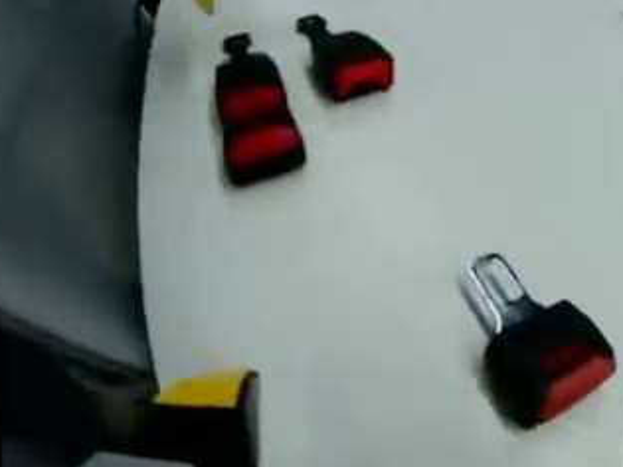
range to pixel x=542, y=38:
0.360 m
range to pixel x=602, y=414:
0.158 m
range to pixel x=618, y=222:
0.220 m
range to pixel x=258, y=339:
0.211 m
